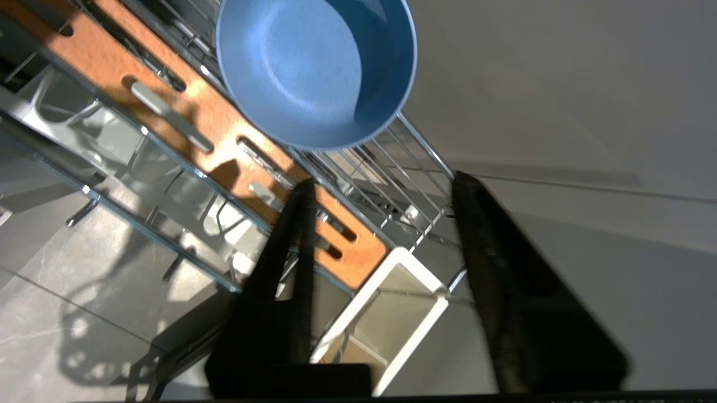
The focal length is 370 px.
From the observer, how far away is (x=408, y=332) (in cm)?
30.5

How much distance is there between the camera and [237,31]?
0.22 metres

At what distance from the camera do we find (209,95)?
0.712 ft

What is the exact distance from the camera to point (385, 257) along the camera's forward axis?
279 mm

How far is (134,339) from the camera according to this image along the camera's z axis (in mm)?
736

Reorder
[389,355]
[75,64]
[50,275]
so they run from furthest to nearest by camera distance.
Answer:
[50,275] > [389,355] > [75,64]

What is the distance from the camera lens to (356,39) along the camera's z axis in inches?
9.52

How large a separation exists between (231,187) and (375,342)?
179 millimetres

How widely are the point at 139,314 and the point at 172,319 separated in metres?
0.06

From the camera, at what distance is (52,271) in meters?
0.67

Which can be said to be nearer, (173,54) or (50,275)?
(173,54)

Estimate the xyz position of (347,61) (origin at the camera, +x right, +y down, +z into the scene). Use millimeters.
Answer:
(-8, -97, 247)

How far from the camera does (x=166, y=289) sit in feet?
2.44

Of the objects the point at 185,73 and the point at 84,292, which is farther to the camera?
the point at 84,292

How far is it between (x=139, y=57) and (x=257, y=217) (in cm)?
11.5

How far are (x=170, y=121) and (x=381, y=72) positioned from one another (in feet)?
0.44

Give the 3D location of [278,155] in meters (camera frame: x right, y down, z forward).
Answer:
(-0.052, -0.032, 0.236)

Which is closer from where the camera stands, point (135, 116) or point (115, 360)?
point (135, 116)

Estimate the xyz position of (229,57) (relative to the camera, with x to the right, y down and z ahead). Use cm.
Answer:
(-7.5, -8.6, 21.1)

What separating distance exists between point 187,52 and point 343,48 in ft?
0.32

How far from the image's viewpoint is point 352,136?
9.22 inches

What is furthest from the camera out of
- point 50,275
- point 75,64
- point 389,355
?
point 50,275

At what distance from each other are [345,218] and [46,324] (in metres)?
0.75
